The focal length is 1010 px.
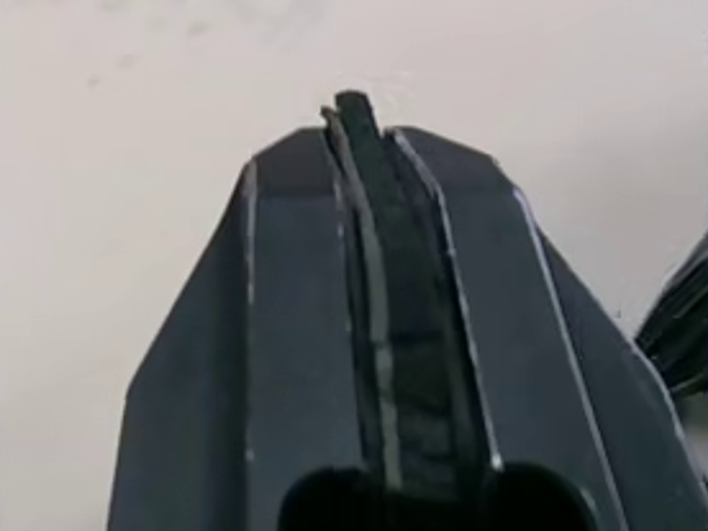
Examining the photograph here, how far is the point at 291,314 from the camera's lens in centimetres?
6.5

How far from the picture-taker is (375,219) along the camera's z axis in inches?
2.84

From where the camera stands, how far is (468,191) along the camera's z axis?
2.89 inches

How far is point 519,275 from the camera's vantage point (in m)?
0.068

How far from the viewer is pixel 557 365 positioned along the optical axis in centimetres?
6.4

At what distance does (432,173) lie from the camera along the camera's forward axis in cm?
7.6

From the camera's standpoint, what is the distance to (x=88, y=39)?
1.265 ft

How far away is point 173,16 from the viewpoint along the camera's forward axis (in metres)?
0.391
